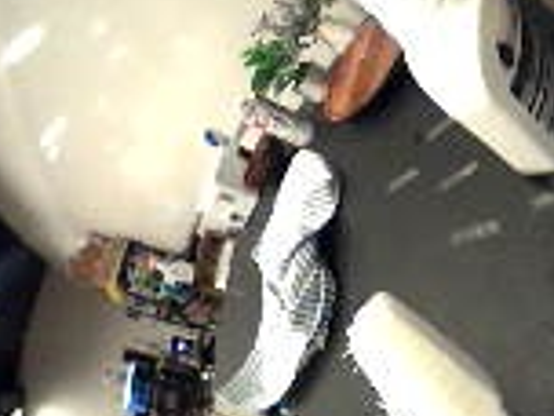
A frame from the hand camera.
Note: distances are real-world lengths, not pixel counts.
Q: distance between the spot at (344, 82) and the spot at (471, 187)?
0.397 m.
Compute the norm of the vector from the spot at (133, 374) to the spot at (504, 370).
4.862 m.
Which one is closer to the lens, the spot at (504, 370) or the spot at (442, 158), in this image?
The spot at (504, 370).
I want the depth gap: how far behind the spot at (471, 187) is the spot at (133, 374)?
3.457 m.
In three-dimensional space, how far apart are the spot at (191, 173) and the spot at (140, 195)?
0.487 m.
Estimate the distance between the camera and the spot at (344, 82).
0.528 m.
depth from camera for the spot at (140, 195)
1.724 m.
